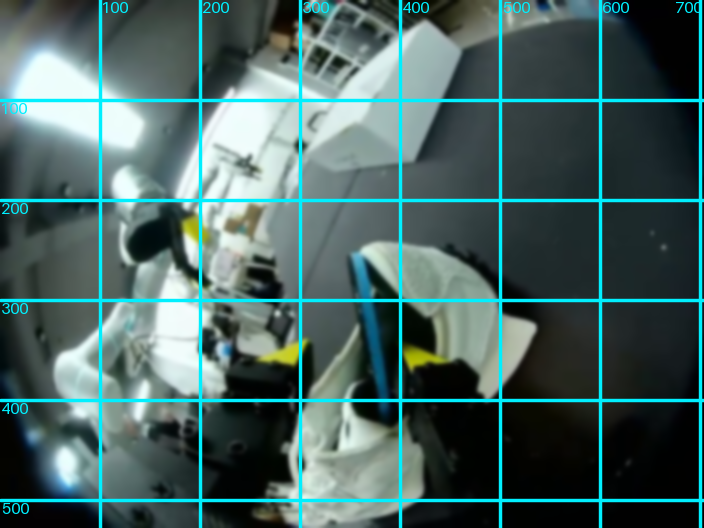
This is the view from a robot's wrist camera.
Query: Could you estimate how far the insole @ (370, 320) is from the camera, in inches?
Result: 4.0 in.
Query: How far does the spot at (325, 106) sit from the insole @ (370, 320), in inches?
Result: 206.5 in.
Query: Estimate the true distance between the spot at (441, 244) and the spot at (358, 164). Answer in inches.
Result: 11.9 in.
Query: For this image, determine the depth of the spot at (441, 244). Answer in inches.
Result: 8.8 in.
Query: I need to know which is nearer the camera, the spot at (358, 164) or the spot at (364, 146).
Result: The spot at (364, 146).
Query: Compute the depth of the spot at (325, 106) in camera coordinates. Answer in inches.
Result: 163.5 in.
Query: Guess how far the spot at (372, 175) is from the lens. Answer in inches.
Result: 16.5 in.
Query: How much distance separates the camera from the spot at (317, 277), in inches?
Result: 18.8 in.
